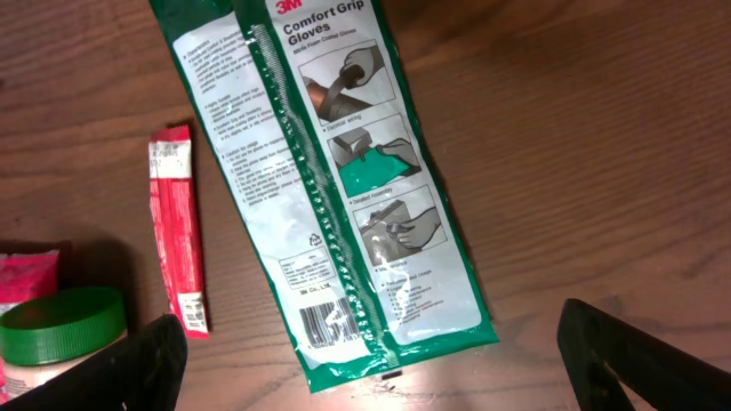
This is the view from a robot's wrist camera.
Prompt: A curtain is lowered over the photo from its top edge. Which of the red packet at (171,144) or the green-lidded jar gets covered first?
[a] the red packet [b] the green-lidded jar
Response: [a]

Prompt: If this photo were printed on thin paper and viewed through the back against a light, would the green glove pack appear to the left or right of the green-lidded jar?
[a] left [b] right
Response: [a]

Prompt: Sweeping the green glove pack farther from the red packet at (171,144): fingers go on which side of the green glove pack, right or left, in the camera view?
[a] right [b] left
Response: [b]

Prompt: Which half of a non-mirrored copy of this photo contains the red packet at (171,144), left or right?
[a] right [b] left
Response: [b]

Prompt: If the gripper and the green-lidded jar were listed in the camera's left-to-right order, would the green-lidded jar come first?
[a] yes [b] no
Response: [a]

Prompt: Which side of the photo, bottom or top, should a crop start from so that the green-lidded jar disappears before the green glove pack?
[a] bottom [b] top
Response: [a]

